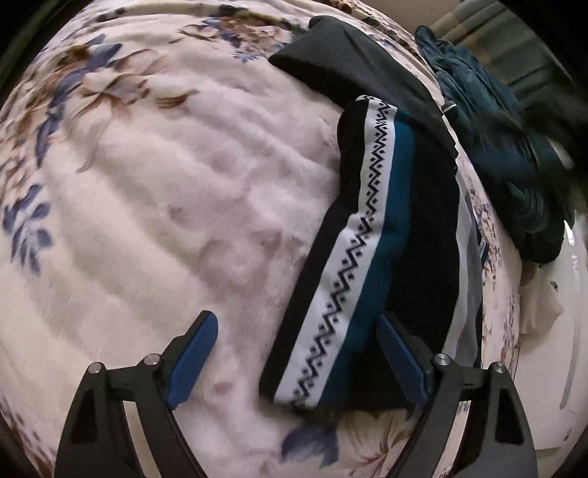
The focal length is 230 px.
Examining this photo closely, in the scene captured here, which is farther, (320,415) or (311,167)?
(311,167)

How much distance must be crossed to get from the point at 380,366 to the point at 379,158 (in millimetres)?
125

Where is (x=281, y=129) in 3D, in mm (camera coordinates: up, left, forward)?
(92, 9, 153)

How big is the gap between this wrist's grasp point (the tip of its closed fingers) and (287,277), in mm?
20

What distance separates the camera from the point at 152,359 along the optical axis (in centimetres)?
6.6

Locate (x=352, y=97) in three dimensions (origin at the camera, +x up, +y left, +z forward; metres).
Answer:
(0.158, -0.060, 0.187)

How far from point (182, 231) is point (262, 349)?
3.06 inches

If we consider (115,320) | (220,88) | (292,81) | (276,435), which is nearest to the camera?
(115,320)

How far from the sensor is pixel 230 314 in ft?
0.37

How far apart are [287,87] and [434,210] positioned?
0.536ft

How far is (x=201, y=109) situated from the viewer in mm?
125

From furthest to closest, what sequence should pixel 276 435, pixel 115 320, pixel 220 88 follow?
pixel 220 88 > pixel 276 435 > pixel 115 320

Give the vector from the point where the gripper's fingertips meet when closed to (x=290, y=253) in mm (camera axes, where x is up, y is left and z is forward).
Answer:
(33, 2, 4)

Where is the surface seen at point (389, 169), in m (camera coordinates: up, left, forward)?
(0.052, -0.060, 0.126)

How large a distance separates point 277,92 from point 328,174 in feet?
0.30

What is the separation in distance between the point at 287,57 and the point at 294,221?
175 millimetres

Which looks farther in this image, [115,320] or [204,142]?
[204,142]

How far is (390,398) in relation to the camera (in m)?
0.11

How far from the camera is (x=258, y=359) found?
0.374ft

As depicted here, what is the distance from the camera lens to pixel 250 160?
13.6cm

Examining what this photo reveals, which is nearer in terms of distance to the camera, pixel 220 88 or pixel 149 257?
pixel 149 257

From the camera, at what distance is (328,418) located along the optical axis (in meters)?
0.12

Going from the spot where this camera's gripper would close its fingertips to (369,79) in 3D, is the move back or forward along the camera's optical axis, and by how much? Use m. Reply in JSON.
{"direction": "forward", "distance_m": 0.058}

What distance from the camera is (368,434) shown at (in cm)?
13.3

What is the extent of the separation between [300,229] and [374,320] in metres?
0.07

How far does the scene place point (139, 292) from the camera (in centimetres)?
9.3

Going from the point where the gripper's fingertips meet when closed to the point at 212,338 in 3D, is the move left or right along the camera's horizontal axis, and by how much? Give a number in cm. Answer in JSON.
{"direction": "left", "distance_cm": 4.0}
